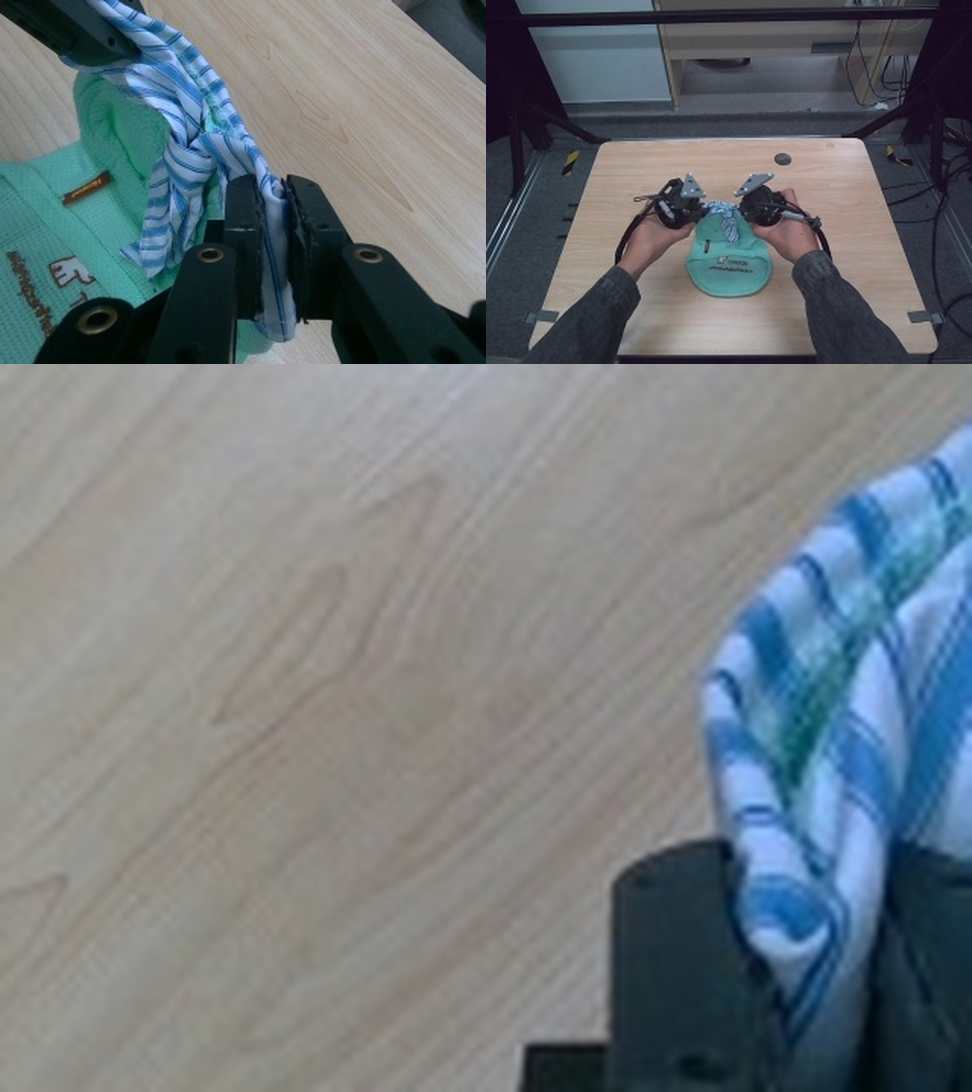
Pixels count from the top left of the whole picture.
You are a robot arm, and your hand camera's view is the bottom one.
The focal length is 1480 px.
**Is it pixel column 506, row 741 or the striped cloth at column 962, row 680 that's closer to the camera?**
The striped cloth at column 962, row 680

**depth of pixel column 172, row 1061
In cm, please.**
23.9 cm

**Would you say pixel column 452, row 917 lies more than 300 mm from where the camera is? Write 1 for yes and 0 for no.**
0

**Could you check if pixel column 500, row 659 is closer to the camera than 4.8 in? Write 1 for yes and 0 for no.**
0

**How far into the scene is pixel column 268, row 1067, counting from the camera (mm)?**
234 mm

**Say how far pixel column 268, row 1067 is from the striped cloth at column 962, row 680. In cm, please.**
16.5 cm

